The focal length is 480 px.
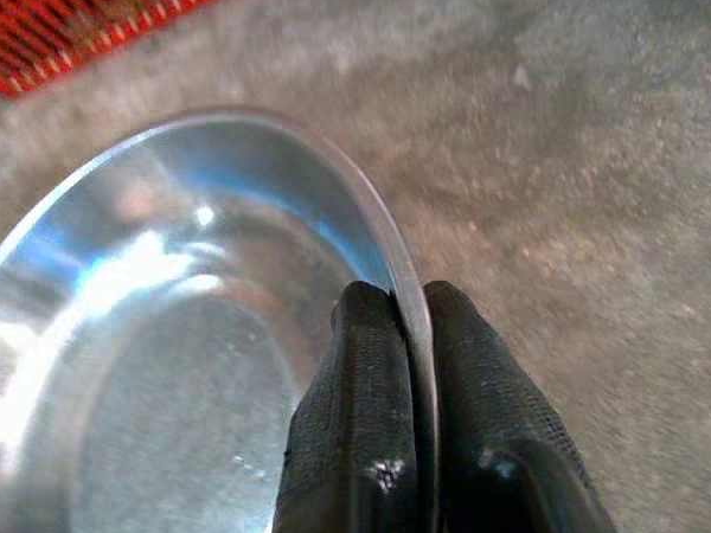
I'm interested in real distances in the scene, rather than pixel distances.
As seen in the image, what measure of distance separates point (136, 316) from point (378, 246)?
0.362ft

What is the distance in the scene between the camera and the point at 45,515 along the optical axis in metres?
0.142

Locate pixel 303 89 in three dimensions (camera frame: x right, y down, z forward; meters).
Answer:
(-0.022, -0.075, 0.201)

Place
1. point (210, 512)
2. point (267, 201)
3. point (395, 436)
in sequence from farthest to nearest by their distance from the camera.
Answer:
point (267, 201) → point (210, 512) → point (395, 436)

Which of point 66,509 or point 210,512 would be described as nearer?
point 210,512

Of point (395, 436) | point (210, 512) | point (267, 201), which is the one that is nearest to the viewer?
point (395, 436)

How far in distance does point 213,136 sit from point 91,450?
10.3 centimetres

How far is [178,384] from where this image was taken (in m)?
0.143

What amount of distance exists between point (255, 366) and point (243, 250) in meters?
0.036

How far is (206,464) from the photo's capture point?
127mm

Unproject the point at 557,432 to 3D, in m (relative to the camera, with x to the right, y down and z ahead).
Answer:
(0.026, 0.021, 0.061)

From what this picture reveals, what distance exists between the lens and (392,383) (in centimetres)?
6.6

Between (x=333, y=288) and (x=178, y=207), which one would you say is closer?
(x=333, y=288)

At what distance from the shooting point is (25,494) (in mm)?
145

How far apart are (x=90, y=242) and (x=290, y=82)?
0.105m

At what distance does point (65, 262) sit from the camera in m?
0.160

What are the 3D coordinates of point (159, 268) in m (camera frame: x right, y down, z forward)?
(-0.065, 0.000, 0.159)

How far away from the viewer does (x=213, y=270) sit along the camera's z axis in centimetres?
15.3

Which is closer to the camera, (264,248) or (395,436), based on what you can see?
(395,436)

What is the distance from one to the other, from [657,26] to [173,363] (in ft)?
0.620

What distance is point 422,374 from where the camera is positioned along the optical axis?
0.073 meters

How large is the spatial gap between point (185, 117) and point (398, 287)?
0.085 metres

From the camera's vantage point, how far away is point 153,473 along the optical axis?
0.134 meters
